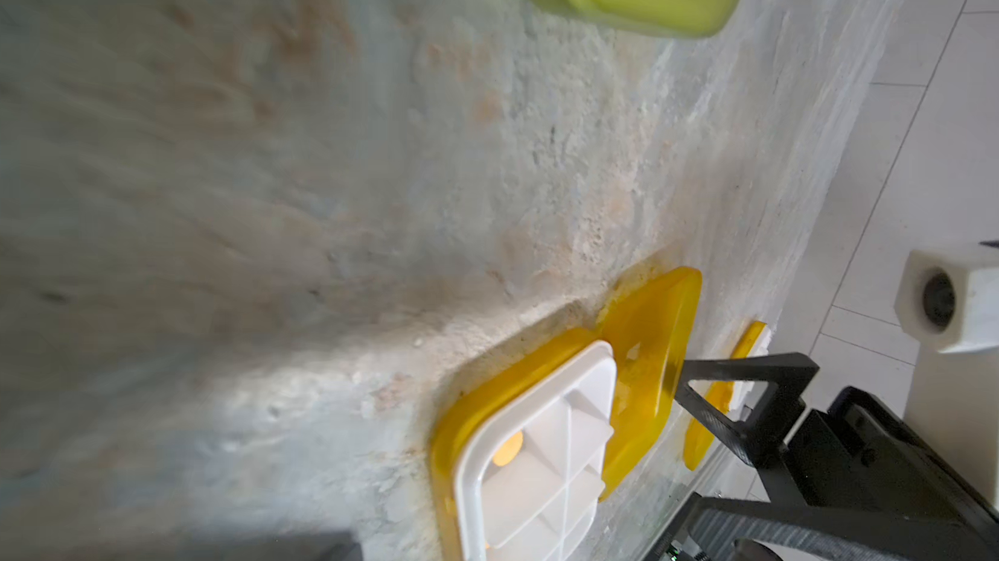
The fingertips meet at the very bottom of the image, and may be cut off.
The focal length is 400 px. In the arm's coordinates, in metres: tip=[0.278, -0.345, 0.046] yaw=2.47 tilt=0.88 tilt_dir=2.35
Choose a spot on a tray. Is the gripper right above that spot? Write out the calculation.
Tray: pixel (533, 485)
Where the gripper would land: (492, 510)
Error right in the picture: about 0.017 m
Error up in the picture: about -0.009 m (measured parallel to the ground, though from here the point appears above the landing spot)
Picture right, in the arm's axes = (cos(yaw), sin(yaw)) = (cos(2.47), sin(2.47)) = (-0.783, 0.622)
Picture up, in the arm's axes = (-sin(yaw), cos(yaw)) = (-0.622, -0.783)
Move = error right * picture right + error up * picture up = 0.017 * (-0.783, 0.622) + (-0.009) * (-0.622, -0.783) = (-0.008, 0.018) m
Goal = tip + move = (0.278, -0.345) + (-0.008, 0.018) = (0.270, -0.327) m
Length of the move = sqrt((-0.008)^2 + 0.018^2) = 0.01970 m
Lined up (within 0.02 m)? 0.01970 < 0.02, so yes
